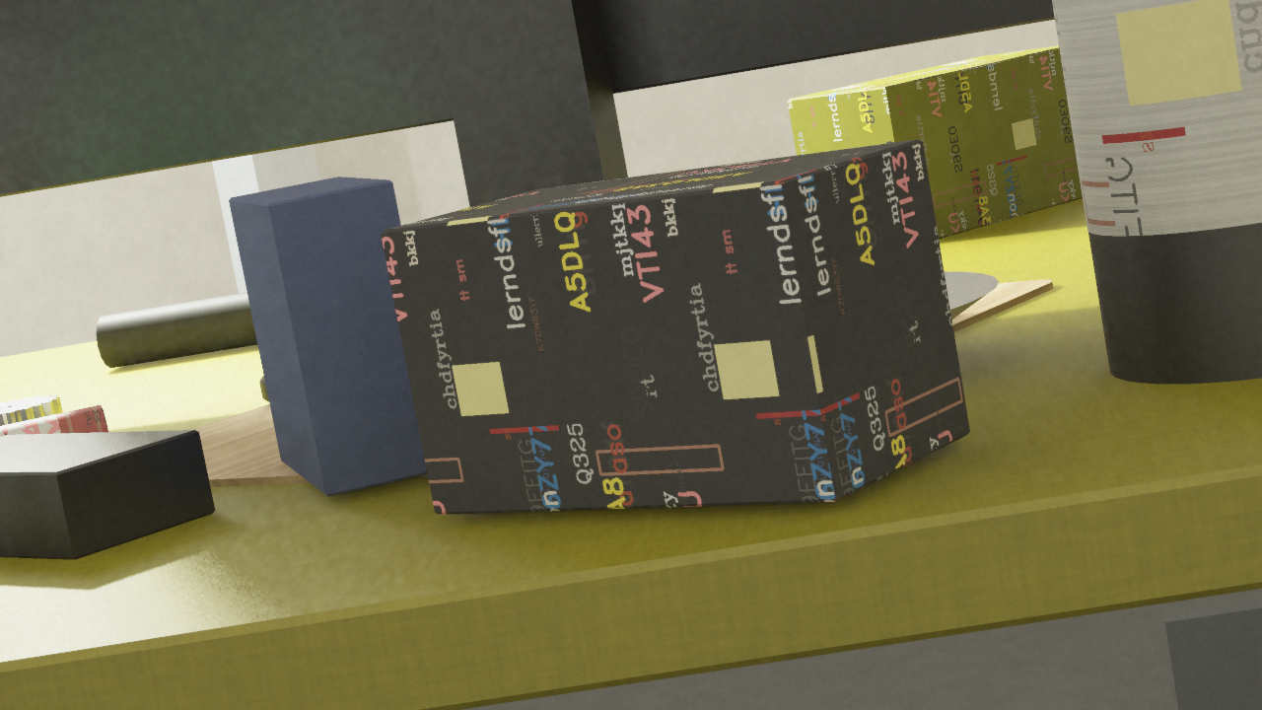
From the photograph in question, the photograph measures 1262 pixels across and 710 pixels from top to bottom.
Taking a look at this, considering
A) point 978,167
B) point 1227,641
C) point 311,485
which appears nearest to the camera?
point 311,485

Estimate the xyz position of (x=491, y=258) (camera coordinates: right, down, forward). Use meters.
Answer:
(-0.035, -0.024, 0.626)

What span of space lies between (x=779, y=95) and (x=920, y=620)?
4627mm

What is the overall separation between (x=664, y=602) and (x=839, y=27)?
391mm

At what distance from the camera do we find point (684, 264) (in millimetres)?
592

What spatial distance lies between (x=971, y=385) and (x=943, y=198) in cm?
39.2

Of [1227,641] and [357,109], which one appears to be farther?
[1227,641]

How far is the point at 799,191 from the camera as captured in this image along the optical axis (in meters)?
0.577

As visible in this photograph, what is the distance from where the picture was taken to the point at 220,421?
2.994 ft

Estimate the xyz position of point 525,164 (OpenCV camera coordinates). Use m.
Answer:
(-0.039, -0.071, 0.934)

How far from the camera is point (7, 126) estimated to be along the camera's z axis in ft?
3.408

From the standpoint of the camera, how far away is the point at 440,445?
649 millimetres

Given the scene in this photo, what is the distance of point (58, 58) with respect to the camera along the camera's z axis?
1025 mm

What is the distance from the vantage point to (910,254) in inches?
24.23

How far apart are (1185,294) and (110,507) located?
0.300 m

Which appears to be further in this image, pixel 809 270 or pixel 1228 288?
pixel 1228 288

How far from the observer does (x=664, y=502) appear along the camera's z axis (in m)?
0.610
